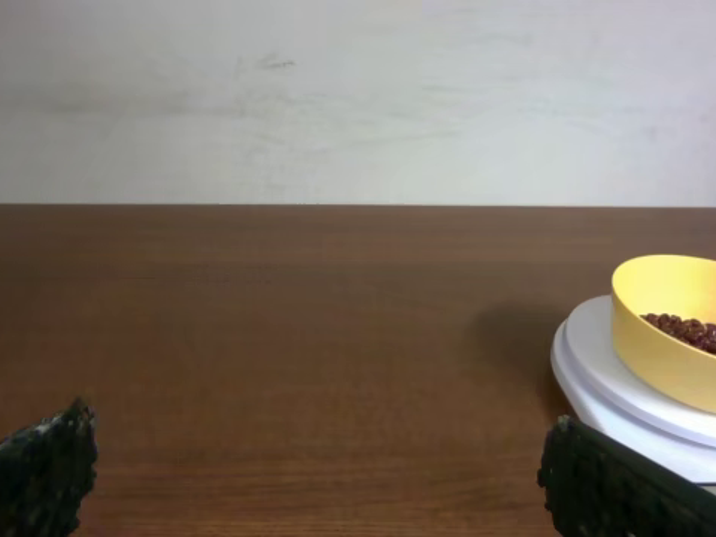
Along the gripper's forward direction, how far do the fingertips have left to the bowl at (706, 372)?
~13.3 cm
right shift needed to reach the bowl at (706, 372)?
yes
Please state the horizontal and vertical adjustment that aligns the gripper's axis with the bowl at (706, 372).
right by 20.0 cm, down by 8.7 cm
